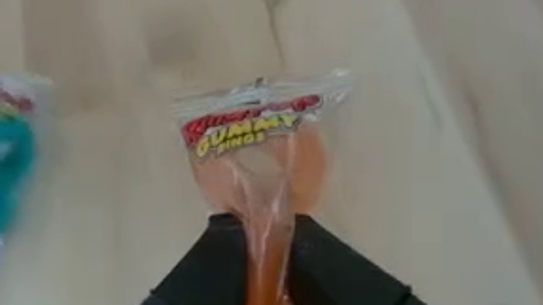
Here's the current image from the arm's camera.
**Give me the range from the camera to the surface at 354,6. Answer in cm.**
21.9 centimetres.

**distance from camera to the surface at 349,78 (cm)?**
20.4 centimetres.

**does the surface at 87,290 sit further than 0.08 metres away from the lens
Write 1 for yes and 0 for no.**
1

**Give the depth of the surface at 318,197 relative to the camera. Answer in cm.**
18.3 centimetres.

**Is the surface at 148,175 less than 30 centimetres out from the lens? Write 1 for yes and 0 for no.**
1

